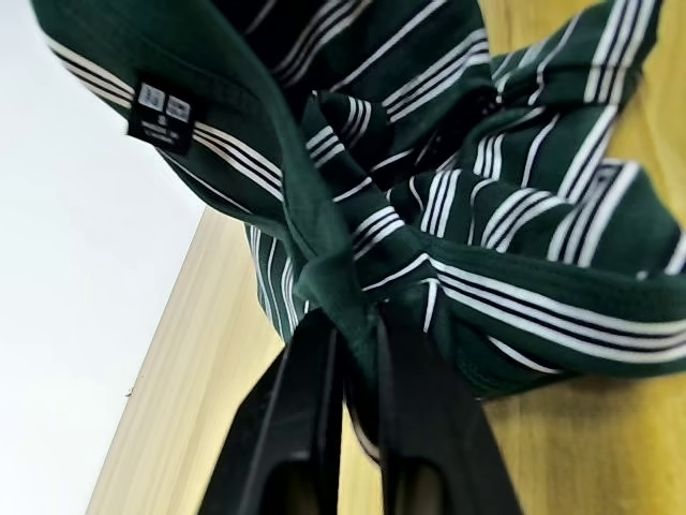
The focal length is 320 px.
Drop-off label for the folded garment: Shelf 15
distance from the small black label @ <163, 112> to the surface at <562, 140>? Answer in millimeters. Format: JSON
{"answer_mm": 128}
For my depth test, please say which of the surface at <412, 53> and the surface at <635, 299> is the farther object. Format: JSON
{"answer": "surface at <412, 53>"}
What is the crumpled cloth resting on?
A wooden surface
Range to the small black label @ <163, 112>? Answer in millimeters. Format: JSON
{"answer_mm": 96}
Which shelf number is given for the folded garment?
The folded garment should go to shelf 15.
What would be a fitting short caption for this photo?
Gripper holding striped green fabric
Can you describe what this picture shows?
A black two-fingered gripper pinches a crumpled dark green cloth with white stripes above a light wooden surface, with a plain white area at the left.
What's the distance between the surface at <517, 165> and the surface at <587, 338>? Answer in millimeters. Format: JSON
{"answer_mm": 69}
